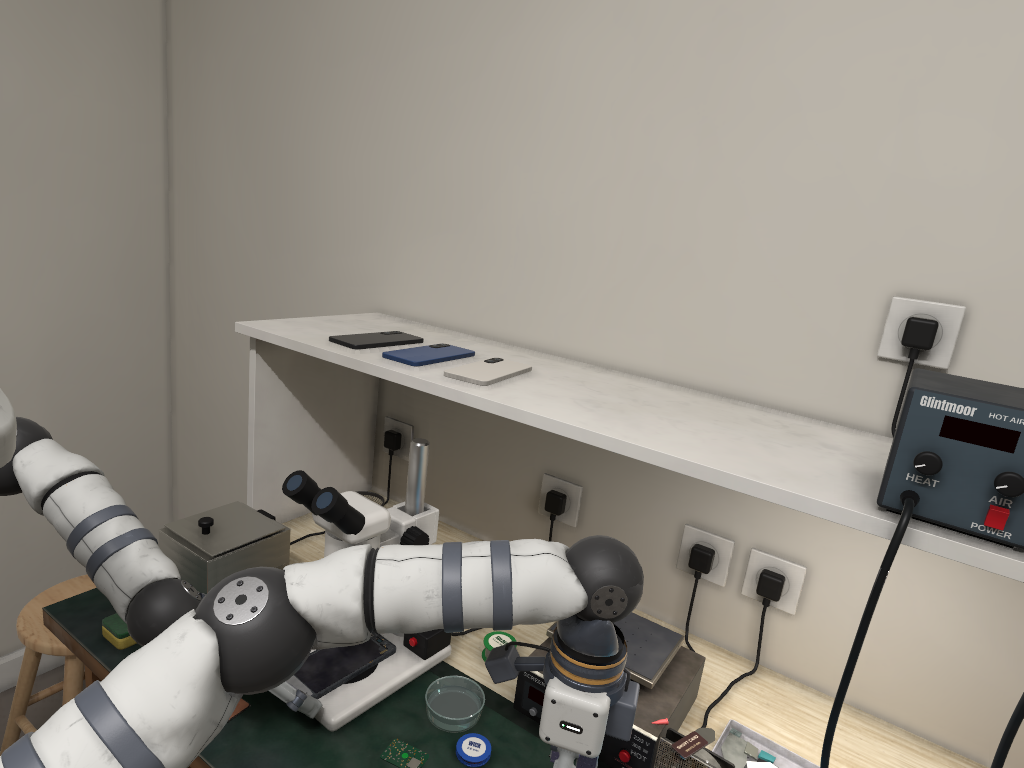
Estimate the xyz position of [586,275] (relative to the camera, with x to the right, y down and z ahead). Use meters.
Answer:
(0.131, -0.190, 1.106)

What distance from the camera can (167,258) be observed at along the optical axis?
1828 mm

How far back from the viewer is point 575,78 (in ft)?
3.498

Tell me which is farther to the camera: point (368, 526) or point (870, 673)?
point (870, 673)

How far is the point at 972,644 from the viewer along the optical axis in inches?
34.03

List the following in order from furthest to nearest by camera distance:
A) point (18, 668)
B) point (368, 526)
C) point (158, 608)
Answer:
point (18, 668) > point (368, 526) > point (158, 608)

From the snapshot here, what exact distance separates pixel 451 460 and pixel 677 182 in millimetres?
709

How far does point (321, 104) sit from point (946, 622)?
150.0cm

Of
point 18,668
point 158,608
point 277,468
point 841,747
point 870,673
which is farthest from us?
point 18,668

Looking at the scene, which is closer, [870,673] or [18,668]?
[870,673]

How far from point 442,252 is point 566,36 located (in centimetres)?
44.9

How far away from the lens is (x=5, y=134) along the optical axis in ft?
4.778

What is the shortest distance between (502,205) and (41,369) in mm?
1312

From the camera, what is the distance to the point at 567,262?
112.3 cm

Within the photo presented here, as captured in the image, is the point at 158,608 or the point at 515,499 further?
the point at 515,499

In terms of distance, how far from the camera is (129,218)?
1718 millimetres

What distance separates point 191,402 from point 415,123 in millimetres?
1133

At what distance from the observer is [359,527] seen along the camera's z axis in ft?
2.571

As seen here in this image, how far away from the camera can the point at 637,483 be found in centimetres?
110.9

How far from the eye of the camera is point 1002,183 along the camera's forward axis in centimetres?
77.8

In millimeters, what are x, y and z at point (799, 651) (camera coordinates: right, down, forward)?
(454, 422, 995)

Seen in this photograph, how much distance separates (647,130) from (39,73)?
144.6 centimetres

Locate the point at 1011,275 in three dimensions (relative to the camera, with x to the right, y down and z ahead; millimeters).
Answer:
(623, -135, 786)
